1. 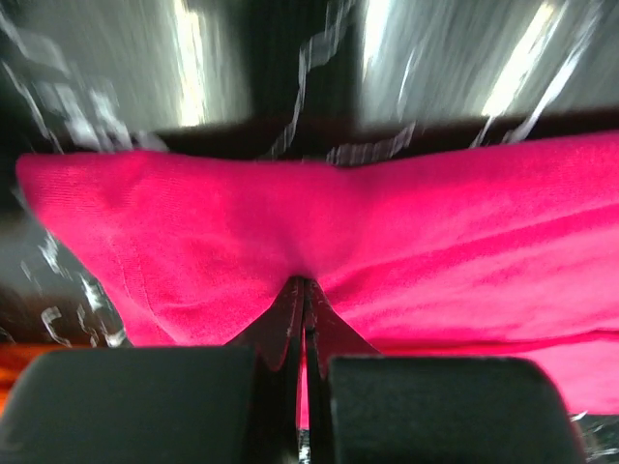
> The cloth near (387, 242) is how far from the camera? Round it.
0.12 metres
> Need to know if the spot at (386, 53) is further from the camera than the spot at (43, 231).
nope
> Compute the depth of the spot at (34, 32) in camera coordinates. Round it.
0.08 metres
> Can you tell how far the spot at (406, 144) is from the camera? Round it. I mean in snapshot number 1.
0.11 metres
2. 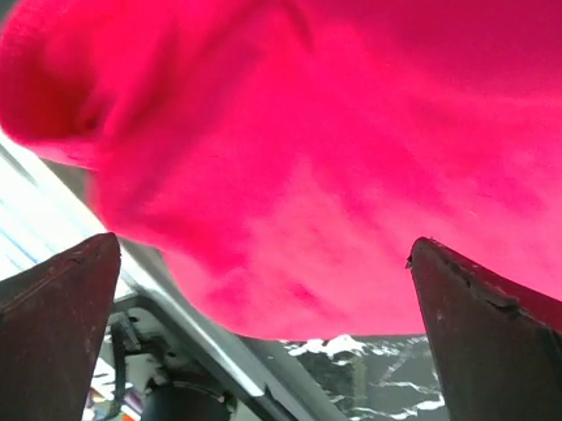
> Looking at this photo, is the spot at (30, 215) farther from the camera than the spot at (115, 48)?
yep
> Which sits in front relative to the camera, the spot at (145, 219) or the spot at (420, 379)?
the spot at (145, 219)
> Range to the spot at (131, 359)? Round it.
0.36 metres
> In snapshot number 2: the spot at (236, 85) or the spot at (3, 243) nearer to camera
the spot at (236, 85)
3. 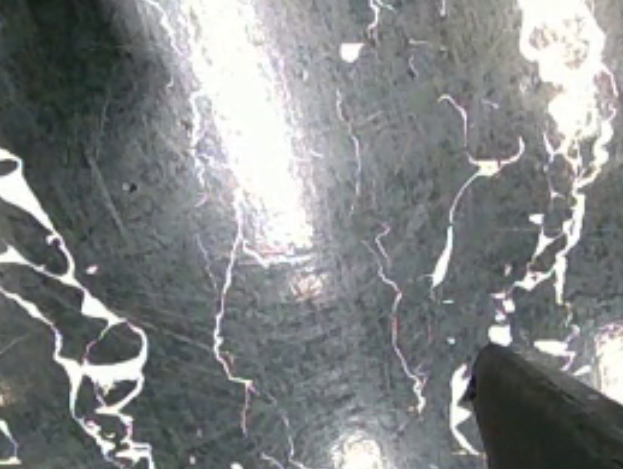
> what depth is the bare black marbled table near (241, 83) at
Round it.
0.25 metres
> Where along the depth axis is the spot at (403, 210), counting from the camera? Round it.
0.28 metres
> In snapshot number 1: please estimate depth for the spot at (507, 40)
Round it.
0.09 metres
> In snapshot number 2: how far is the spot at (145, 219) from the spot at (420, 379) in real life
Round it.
0.23 metres
